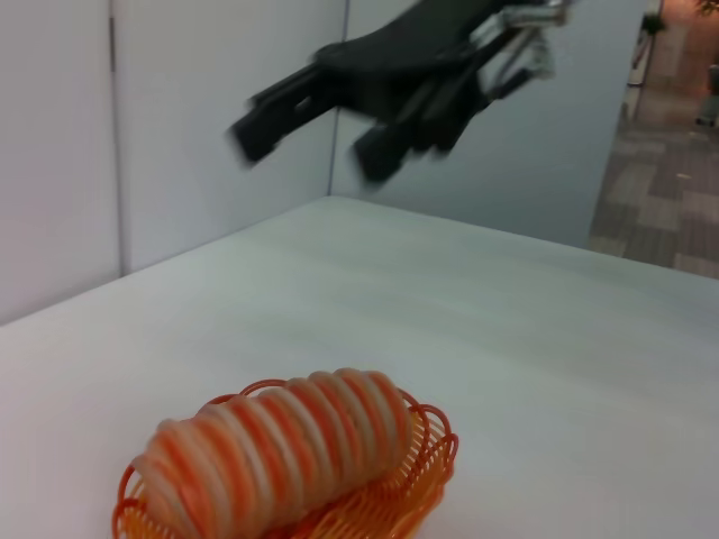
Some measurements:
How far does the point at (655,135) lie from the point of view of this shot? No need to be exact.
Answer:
I'd estimate 4355 mm.
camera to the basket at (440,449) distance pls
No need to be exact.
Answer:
Approximately 380 mm.
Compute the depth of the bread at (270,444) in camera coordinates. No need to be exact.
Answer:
Its depth is about 298 mm.
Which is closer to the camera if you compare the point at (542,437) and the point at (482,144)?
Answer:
Pretty sure it's the point at (542,437).
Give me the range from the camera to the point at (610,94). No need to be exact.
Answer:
828 mm.
